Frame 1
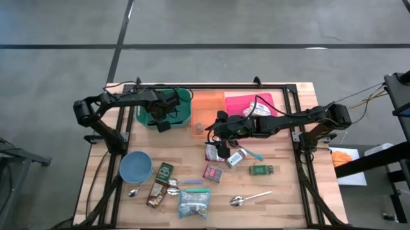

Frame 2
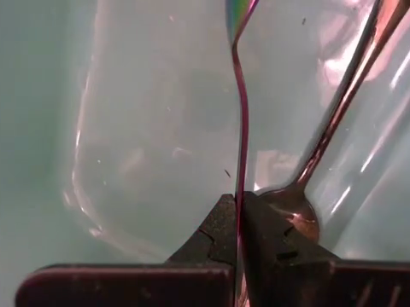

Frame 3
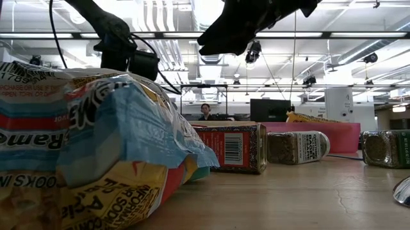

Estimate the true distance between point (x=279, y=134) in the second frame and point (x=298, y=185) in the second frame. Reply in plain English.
Measured point to point, point (x=279, y=134) in the second frame and point (x=298, y=185) in the second frame are 3 cm apart.

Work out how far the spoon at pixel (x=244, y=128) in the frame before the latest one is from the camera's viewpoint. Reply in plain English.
The range from the camera to the spoon at pixel (x=244, y=128) in the frame before the latest one is 13 cm.

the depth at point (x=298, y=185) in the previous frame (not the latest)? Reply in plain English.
In camera coordinates, point (x=298, y=185) in the previous frame (not the latest) has a depth of 14 cm.

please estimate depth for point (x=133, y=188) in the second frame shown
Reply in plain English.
The distance between the lens and point (x=133, y=188) in the second frame shown is 17 cm.

